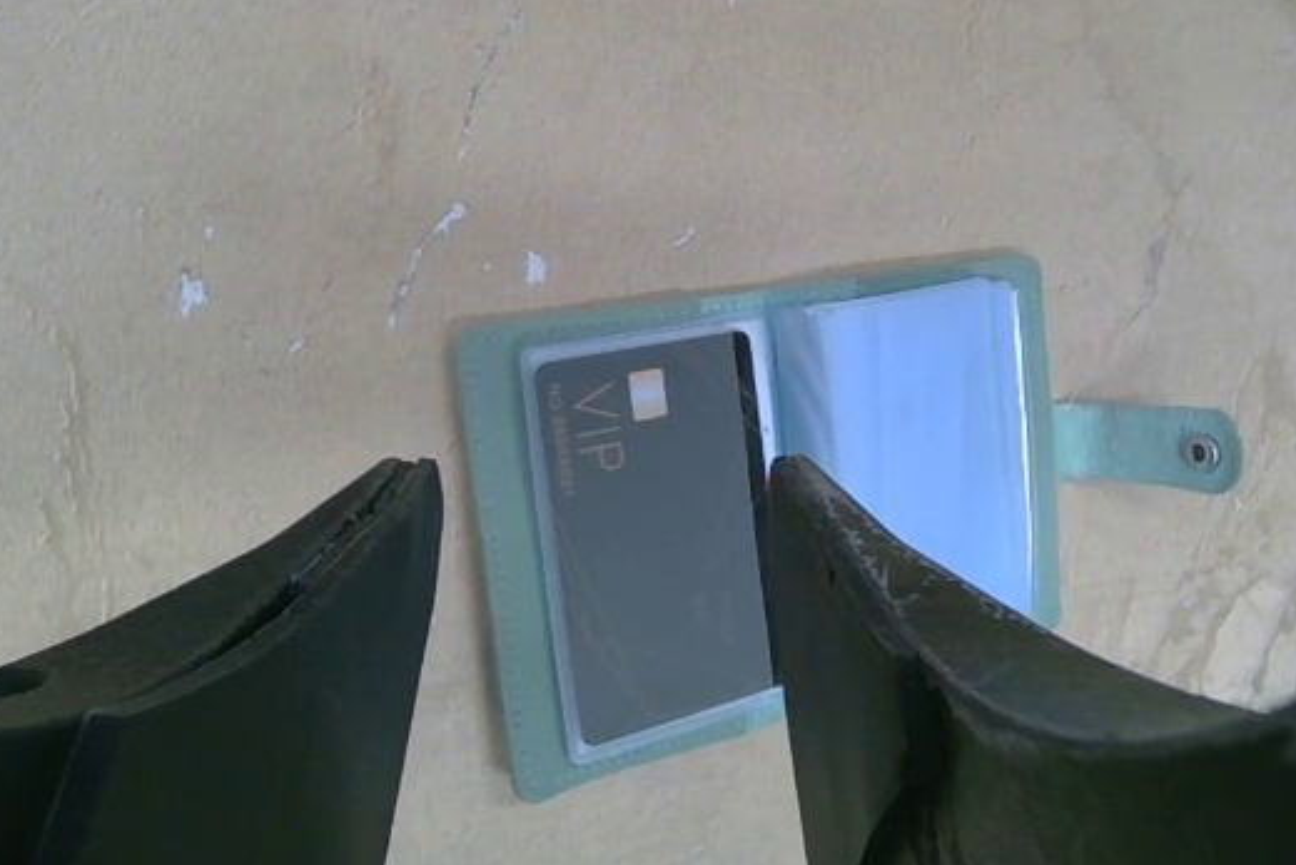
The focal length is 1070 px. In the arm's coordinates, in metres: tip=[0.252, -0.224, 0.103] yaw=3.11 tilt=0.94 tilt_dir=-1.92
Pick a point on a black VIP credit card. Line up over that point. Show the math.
Black VIP credit card: at (651, 442)
Where the gripper would land: (455, 433)
Gap right in the picture ≈ 0.043 m
Gap up in the picture ≈ -0.003 m
Picture right, in the arm's axes = (cos(yaw), sin(yaw)) = (cos(3.11), sin(3.11)) = (-1.000, 0.032)
Picture up, in the arm's axes = (-sin(yaw), cos(yaw)) = (-0.032, -1.000)
Move = gap right · picture right + gap up · picture up = 0.043 · (-1.000, 0.032) + (-0.003) · (-0.032, -1.000) = (-0.043, 0.004) m
Goal = tip + move = (0.252, -0.224) + (-0.043, 0.004) = (0.209, -0.220) m
Distance to move = √((-0.043)² + 0.004²) = 0.043 m
Lined up before moving (within 0.02 m)? 0.043 ≥ 0.02, so no
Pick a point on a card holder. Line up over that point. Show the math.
Card holder: at (886, 365)
Where the gripper would land: (455, 433)
Gap right in the picture ≈ 0.100 m
Gap up in the picture ≈ 0.014 m
Picture right, in the arm's axes = (cos(yaw), sin(yaw)) = (cos(3.11), sin(3.11)) = (-1.000, 0.032)
Picture up, in the arm's axes = (-sin(yaw), cos(yaw)) = (-0.032, -1.000)
Move = gap right · picture right + gap up · picture up = 0.100 · (-1.000, 0.032) + 0.014 · (-0.032, -1.000) = (-0.100, -0.011) m
Goal = tip + move = (0.252, -0.224) + (-0.100, -0.011) = (0.152, -0.235) m
Distance to move = √((-0.100)² + (-0.011)²) = 0.101 m
Lined up before moving (within 0.02 m)? 0.101 ≥ 0.02, so no
